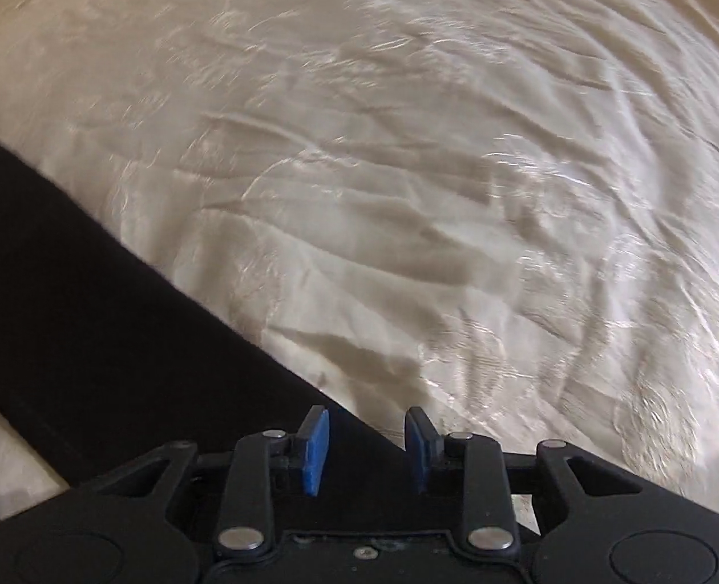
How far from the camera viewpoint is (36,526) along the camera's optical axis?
0.046m

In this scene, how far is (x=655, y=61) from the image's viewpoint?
28.4 cm

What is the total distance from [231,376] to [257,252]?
0.213 ft

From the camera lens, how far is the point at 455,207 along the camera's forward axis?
0.211 meters

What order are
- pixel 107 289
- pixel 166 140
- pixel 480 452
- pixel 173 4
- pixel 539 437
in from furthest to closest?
pixel 173 4 > pixel 166 140 > pixel 107 289 > pixel 539 437 > pixel 480 452

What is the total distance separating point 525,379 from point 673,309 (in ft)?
0.313

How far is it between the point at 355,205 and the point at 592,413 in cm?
15.3

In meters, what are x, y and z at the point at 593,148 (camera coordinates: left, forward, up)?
(-0.145, 0.226, 0.091)

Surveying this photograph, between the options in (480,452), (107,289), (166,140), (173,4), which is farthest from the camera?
(173,4)

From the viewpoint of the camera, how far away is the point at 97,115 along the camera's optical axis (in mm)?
309

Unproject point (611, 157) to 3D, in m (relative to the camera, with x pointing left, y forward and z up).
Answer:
(-0.157, 0.223, 0.086)

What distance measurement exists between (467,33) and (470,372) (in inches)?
11.21

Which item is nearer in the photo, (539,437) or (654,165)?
(539,437)

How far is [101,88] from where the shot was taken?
33.9 centimetres

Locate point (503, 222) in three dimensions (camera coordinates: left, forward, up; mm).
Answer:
(-73, 205, 36)

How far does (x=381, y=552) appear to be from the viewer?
0.052 meters

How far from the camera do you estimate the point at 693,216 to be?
20.1 centimetres

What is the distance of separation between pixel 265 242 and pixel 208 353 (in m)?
0.063

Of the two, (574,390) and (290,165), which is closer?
(574,390)

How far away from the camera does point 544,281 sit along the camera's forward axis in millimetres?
189

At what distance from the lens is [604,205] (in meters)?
0.207

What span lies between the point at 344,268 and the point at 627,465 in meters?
0.158

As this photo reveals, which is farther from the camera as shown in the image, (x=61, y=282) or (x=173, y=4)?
(x=173, y=4)
